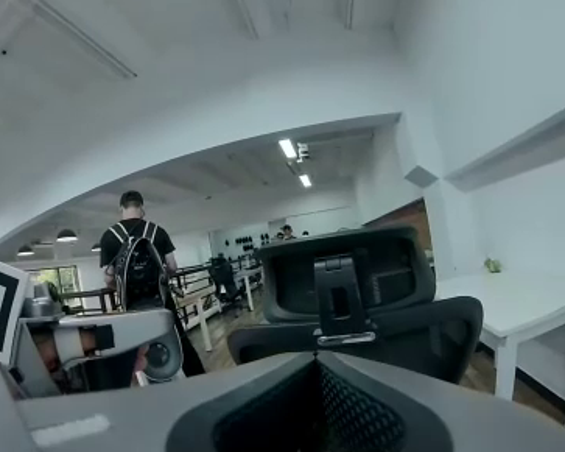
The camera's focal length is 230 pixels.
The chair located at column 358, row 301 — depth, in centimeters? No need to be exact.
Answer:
About 32 centimeters
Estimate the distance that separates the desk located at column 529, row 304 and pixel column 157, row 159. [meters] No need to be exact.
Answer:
About 2.94 meters
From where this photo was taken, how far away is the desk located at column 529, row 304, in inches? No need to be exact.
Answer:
About 23 inches
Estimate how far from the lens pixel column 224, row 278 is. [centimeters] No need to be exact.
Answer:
About 467 centimeters
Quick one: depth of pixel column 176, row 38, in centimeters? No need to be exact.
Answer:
About 210 centimeters
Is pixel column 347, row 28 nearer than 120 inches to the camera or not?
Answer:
Yes
